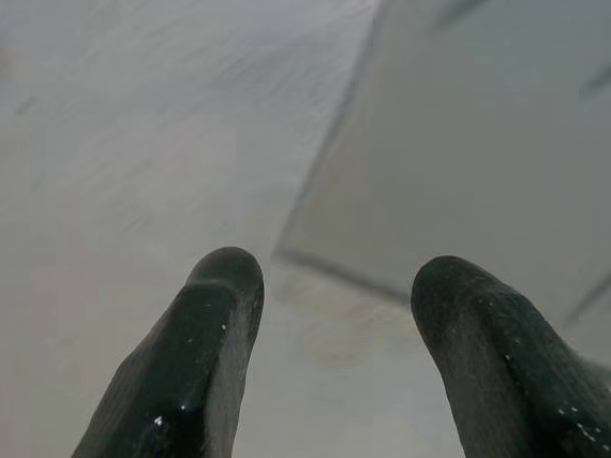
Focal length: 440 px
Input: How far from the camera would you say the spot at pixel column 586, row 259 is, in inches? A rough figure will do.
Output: 8
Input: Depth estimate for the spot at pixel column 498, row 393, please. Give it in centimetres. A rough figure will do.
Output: 6
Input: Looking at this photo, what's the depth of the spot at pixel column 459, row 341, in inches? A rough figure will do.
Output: 3
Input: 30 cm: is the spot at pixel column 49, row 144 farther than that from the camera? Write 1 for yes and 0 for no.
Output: 0
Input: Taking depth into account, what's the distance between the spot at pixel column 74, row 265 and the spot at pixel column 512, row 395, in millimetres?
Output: 199
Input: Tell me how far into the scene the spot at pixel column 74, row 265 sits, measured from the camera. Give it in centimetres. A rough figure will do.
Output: 20
